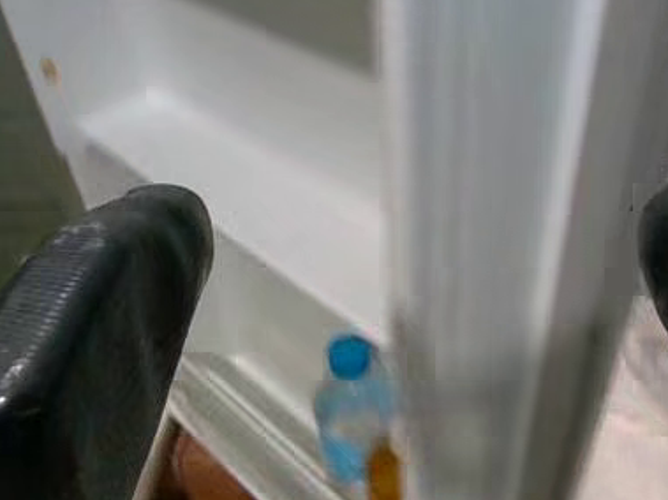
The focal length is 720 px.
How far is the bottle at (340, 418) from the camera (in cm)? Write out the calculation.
True size ~ 5.5 cm
Opposite edges: (315, 412), (386, 431)
Size in pixels = sqrt((386 - 315)**2 + (431 - 412)**2) = 73 px
Distance = focal length * true size / size in pixels = 720 * 5.5 / 73 = 54.2 cm
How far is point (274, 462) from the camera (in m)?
0.63
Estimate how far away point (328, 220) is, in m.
0.44
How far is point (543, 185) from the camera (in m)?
0.27
